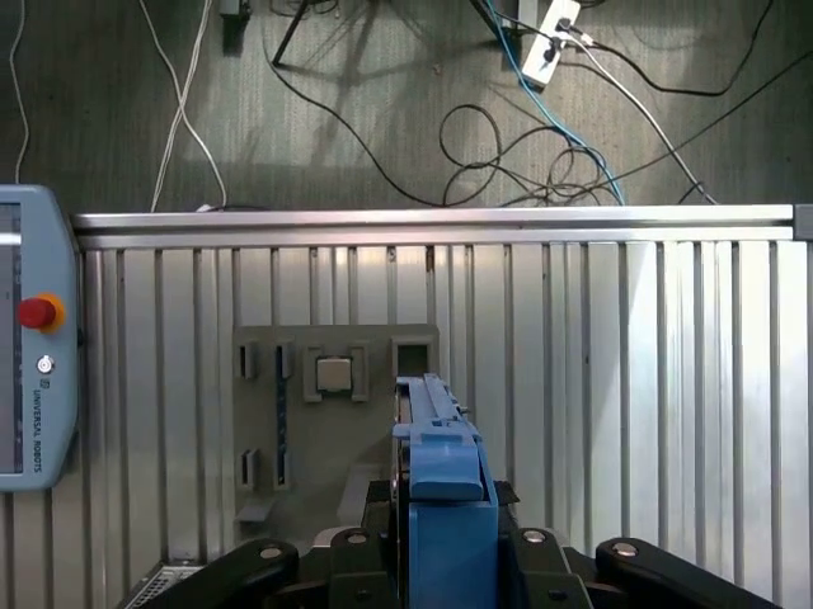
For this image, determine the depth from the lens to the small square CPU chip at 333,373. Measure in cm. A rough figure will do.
50
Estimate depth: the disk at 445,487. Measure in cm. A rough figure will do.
12
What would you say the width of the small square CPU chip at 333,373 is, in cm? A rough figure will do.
3
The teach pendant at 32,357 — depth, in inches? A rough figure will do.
19
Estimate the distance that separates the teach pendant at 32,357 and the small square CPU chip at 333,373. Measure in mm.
289
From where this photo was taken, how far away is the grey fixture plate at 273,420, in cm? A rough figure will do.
51
